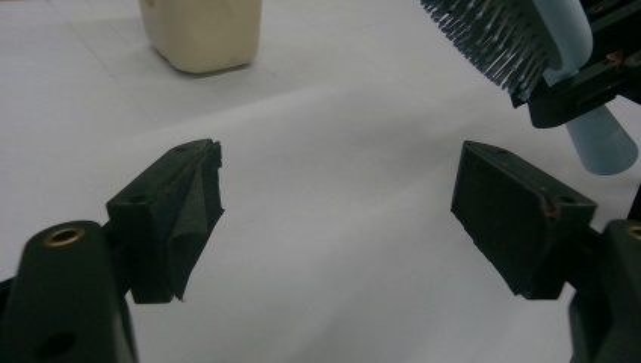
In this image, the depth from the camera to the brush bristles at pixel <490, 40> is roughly 143 millimetres.
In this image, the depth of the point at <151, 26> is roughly 270 millimetres.
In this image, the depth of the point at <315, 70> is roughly 332 millimetres.
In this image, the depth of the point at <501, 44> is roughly 143 millimetres.
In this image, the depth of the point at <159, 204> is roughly 72 millimetres.
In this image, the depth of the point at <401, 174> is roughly 248 millimetres.
